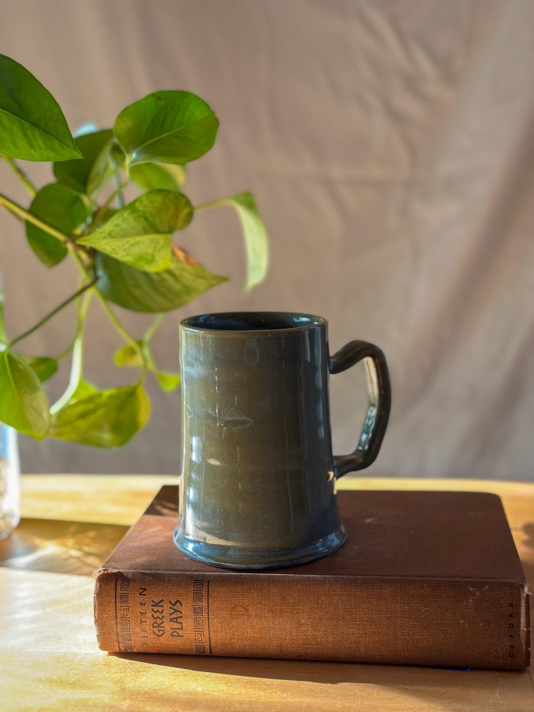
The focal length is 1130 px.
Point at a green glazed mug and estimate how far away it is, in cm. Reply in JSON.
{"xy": [266, 438], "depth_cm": 54.3}
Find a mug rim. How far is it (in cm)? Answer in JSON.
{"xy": [251, 314], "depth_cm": 59.5}
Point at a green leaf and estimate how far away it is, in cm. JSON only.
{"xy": [153, 284], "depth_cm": 63.4}
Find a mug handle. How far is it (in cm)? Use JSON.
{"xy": [374, 405], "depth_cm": 59.0}
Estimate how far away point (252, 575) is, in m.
0.540
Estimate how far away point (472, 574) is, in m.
0.536
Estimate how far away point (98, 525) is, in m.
0.732
